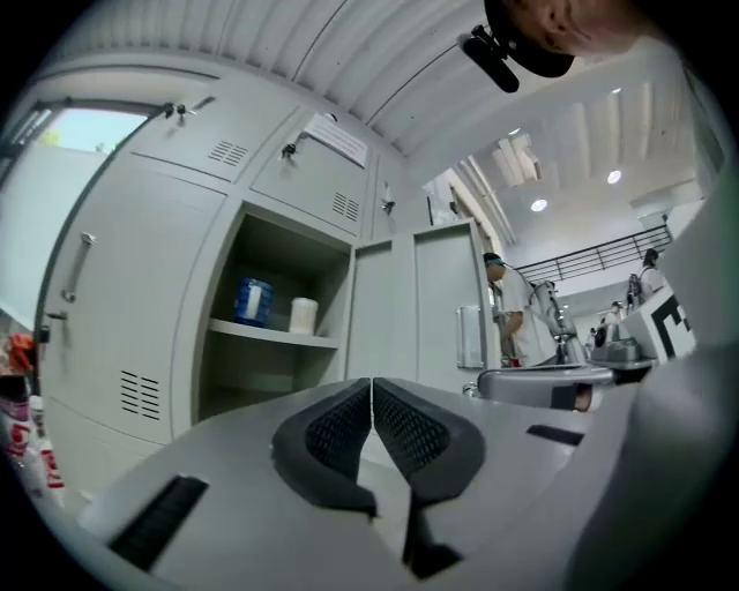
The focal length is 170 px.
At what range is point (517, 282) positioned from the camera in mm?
973

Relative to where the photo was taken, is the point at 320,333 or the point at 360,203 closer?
the point at 360,203

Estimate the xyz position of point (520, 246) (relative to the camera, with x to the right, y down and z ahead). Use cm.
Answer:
(464.8, -150.3, 428.2)

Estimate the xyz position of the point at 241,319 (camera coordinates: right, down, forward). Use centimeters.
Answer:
(-24.4, 4.6, 28.9)

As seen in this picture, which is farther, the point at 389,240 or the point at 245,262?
the point at 245,262

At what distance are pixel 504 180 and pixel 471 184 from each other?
938 mm

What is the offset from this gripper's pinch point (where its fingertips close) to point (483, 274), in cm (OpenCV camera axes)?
(16.8, -8.6, 13.0)

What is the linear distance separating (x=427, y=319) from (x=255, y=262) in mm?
518

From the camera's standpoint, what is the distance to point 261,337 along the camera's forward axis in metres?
0.283

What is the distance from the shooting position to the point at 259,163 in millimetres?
274

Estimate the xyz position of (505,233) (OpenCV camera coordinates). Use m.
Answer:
(4.319, -1.956, 4.554)

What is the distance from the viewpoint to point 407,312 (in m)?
0.284

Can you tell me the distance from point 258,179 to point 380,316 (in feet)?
1.194

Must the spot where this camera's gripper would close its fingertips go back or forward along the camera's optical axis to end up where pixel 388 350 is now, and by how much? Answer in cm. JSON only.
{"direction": "forward", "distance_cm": 18.0}

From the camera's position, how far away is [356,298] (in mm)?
362

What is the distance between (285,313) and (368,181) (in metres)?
0.525

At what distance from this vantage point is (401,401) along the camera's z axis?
0.078m

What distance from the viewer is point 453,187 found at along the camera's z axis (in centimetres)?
338.7

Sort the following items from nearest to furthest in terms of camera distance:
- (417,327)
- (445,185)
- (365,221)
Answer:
1. (417,327)
2. (365,221)
3. (445,185)

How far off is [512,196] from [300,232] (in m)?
5.608

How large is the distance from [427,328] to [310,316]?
0.777 feet

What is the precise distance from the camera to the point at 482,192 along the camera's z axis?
11.708 feet

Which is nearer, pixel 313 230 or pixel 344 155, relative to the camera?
pixel 313 230

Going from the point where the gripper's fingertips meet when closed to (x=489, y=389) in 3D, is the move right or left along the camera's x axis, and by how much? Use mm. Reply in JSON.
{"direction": "right", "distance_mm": 70}

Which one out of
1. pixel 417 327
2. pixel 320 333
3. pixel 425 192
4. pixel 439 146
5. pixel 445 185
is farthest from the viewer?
pixel 445 185

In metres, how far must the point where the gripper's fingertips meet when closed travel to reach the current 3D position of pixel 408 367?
0.166

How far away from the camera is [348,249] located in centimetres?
39.5
